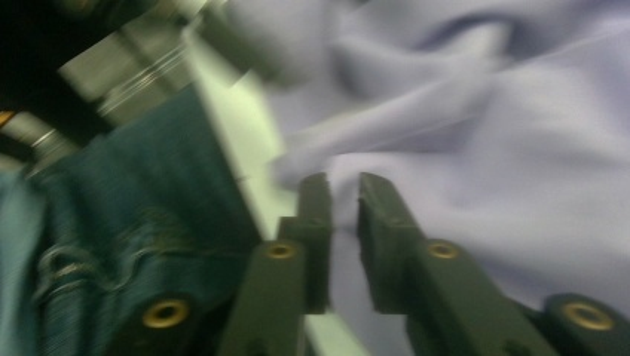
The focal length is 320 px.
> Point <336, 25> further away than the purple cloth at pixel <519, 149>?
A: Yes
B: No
A
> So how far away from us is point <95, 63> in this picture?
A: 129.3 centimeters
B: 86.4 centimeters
A
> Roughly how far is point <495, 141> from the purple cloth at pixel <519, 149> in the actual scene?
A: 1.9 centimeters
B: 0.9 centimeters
B
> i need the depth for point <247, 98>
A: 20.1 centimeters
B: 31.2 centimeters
A
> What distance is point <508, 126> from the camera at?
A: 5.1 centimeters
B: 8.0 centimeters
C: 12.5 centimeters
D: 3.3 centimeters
C
